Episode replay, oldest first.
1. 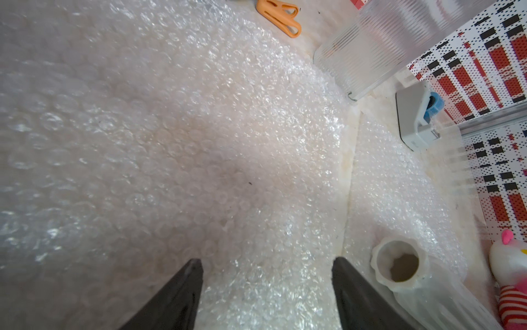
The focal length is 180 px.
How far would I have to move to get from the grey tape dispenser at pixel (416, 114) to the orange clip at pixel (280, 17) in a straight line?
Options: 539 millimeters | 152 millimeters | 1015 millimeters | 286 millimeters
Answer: 286 millimeters
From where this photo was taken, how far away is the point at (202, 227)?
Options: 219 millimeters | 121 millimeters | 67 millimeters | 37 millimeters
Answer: 121 millimeters
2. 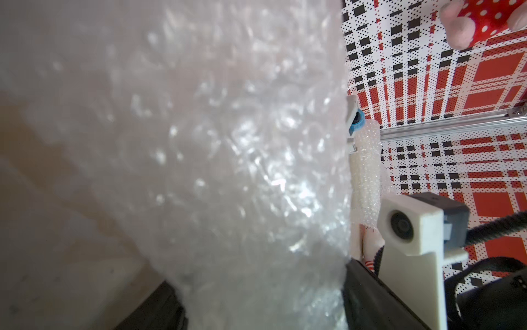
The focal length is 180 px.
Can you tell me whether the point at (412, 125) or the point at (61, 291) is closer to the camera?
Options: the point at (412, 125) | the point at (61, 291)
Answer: the point at (61, 291)
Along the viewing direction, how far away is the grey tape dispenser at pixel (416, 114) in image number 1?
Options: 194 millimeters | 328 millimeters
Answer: 328 millimeters
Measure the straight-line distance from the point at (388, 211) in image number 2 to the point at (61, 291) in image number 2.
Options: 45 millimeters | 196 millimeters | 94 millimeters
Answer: 196 millimeters
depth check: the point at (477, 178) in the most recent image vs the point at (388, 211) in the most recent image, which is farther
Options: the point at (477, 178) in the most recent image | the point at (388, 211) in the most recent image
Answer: the point at (477, 178) in the most recent image
